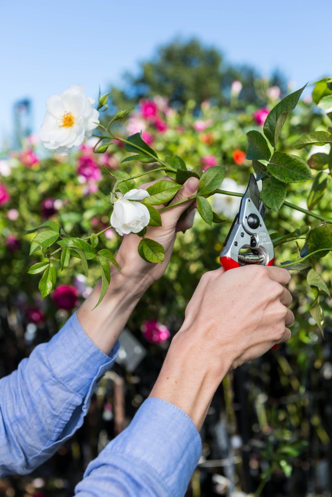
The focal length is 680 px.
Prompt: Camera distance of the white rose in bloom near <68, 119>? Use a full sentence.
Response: The depth of the white rose in bloom near <68, 119> is 69.7 centimetres.

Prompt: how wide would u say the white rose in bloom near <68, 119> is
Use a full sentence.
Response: A gripper closing on the white rose in bloom near <68, 119> needs an opening of about 7.1 centimetres.

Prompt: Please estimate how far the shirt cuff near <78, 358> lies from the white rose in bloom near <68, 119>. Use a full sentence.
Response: The 3D distance between the shirt cuff near <78, 358> and the white rose in bloom near <68, 119> comes to 28.8 centimetres.

